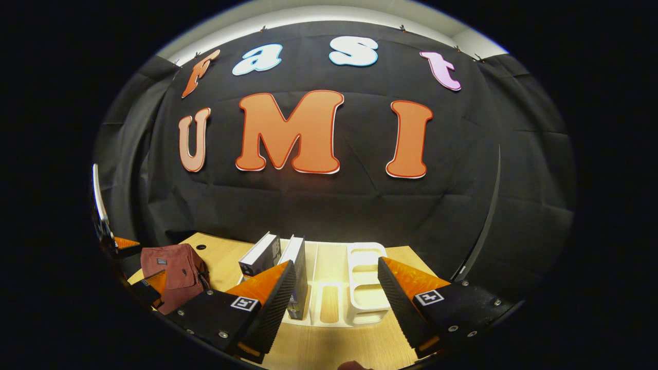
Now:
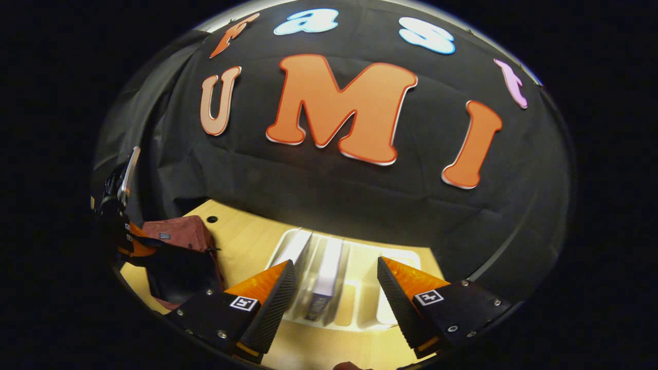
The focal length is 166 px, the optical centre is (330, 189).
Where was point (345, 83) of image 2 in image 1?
[289, 114]
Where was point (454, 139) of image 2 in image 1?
[389, 137]
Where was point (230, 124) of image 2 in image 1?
[206, 160]
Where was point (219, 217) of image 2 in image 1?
[207, 245]
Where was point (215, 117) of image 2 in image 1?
[193, 155]
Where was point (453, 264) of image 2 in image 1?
[440, 256]
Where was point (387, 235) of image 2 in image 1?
[360, 238]
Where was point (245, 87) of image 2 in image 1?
[215, 126]
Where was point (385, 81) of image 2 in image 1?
[318, 106]
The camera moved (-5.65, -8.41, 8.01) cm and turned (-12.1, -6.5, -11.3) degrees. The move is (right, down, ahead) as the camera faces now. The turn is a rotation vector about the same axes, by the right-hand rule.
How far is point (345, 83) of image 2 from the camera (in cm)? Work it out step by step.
In image 1: (289, 114)
Lens distortion: too large to triangulate
Depth ≈ 33.3 cm
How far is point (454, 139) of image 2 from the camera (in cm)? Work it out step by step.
In image 1: (389, 137)
Lens distortion: too large to triangulate
Depth ≈ 35.0 cm
